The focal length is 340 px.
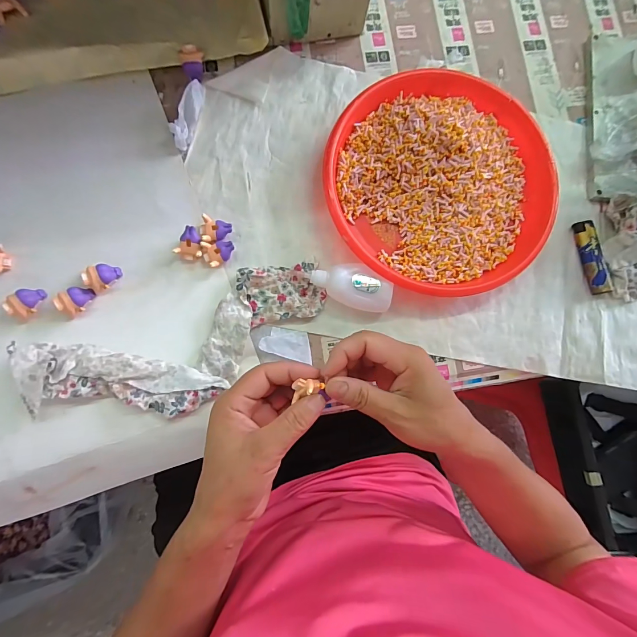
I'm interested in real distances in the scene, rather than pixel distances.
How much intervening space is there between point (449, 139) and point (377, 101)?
87mm

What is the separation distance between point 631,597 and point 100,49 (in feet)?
2.140

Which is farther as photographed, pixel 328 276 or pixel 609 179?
pixel 609 179

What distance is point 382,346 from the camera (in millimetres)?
257

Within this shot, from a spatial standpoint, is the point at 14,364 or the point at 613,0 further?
the point at 613,0

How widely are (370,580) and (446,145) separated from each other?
38.3 centimetres

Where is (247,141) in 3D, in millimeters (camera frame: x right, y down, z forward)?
(-75, -187, 361)

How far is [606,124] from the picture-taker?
381mm

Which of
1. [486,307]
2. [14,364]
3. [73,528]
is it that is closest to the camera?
[14,364]

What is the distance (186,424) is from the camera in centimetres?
32.0

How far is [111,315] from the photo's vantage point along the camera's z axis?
1.070 ft

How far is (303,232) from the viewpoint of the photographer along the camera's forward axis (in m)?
0.354

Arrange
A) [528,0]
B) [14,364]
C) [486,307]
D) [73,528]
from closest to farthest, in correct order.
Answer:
[14,364] < [486,307] < [528,0] < [73,528]

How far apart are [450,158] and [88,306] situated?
38.0 cm

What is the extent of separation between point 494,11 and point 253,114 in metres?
0.318

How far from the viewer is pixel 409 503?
358 millimetres

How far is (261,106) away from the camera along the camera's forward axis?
0.366 metres

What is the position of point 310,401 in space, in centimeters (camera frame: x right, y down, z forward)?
(-0.6, 6.4, 26.4)

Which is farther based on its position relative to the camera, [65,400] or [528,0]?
[528,0]

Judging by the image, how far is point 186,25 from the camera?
14.33 inches

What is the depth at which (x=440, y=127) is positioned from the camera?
1.098 ft

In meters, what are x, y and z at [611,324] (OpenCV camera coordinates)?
(0.312, 0.006, 0.362)

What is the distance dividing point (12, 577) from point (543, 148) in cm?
125.6
